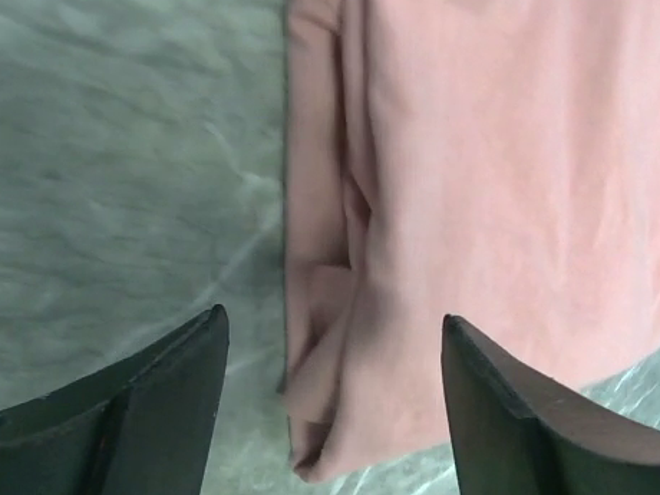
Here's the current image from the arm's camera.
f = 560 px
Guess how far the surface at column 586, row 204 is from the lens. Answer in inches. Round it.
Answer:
10in
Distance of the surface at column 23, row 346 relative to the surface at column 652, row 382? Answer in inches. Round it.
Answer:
17in
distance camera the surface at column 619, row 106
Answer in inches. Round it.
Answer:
10in
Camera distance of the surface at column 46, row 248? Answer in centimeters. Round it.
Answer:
15cm
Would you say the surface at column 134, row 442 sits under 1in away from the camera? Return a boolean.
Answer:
false
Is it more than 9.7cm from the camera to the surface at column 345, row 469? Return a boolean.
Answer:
true
